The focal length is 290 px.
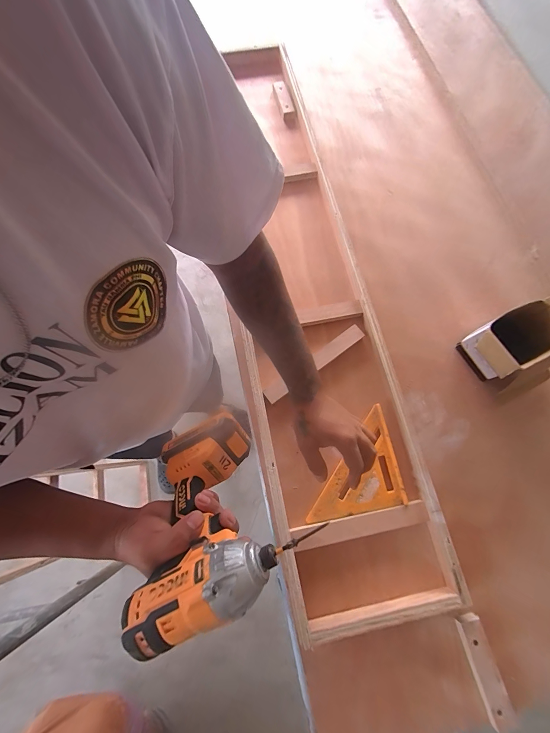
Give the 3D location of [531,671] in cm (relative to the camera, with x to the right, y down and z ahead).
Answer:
(39.6, 47.2, 44.7)

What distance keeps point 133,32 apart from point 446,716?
827 millimetres

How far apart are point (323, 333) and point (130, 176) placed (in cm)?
48.3

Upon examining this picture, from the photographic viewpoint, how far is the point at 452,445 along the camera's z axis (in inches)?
22.33

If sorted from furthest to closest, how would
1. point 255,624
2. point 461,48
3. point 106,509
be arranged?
point 255,624
point 461,48
point 106,509

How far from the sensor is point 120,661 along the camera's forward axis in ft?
3.99

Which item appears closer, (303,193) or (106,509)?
(106,509)

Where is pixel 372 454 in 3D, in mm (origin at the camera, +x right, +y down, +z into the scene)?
(144, 130, 429)

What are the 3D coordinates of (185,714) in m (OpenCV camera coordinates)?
(-0.337, 1.318, 1.094)

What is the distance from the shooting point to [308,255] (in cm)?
66.6

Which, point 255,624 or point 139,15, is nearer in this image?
point 139,15

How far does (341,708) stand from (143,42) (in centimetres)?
75.8

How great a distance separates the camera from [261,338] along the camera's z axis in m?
0.43

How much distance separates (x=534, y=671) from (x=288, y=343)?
634mm

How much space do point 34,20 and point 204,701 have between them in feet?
5.70

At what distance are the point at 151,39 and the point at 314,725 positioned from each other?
0.80m

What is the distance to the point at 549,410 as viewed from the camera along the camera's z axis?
0.58m

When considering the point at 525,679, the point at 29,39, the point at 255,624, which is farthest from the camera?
the point at 255,624

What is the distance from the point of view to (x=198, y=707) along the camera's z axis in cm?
109.8

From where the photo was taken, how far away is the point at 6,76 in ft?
0.41

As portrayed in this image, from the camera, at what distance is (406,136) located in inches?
31.08

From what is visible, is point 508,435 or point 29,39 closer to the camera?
point 29,39

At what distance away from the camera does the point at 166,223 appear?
0.23 m
